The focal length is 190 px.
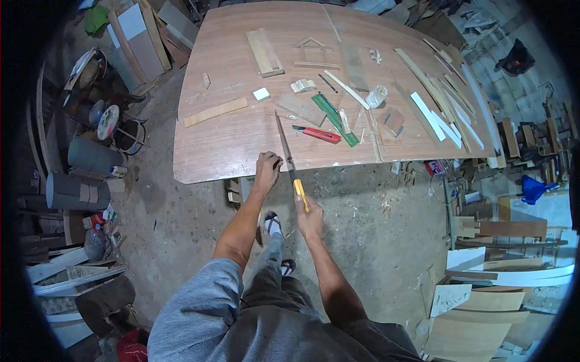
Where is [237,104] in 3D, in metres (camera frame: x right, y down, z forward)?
(-0.238, -0.314, 0.630)

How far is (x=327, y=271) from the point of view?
406 mm

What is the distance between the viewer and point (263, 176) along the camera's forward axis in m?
0.540

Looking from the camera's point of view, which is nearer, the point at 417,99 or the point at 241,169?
the point at 241,169

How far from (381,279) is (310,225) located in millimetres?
1388

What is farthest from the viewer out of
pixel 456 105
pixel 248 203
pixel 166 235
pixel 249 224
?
pixel 166 235

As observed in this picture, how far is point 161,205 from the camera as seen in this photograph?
1196 millimetres

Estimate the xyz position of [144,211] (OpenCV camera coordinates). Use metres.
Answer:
(-1.311, 0.207, 1.149)

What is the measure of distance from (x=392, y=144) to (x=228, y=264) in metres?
0.728

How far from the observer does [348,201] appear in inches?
56.75

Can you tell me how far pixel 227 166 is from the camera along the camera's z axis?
1.977 ft

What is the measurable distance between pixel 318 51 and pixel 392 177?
1230 mm

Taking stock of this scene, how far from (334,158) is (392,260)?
51.84 inches

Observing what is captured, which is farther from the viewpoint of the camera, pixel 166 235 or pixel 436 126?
pixel 166 235

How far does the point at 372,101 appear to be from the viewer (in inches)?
26.24

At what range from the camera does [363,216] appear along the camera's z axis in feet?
4.700

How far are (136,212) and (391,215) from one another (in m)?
2.233

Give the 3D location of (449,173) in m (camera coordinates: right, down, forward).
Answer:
(1.719, -0.161, 1.636)

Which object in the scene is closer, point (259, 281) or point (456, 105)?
point (259, 281)

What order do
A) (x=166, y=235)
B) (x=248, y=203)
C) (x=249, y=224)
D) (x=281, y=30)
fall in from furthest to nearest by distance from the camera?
(x=166, y=235) > (x=281, y=30) > (x=248, y=203) > (x=249, y=224)

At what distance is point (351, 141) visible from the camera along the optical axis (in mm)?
665

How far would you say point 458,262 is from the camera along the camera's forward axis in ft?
5.108

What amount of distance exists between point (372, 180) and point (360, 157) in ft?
3.037
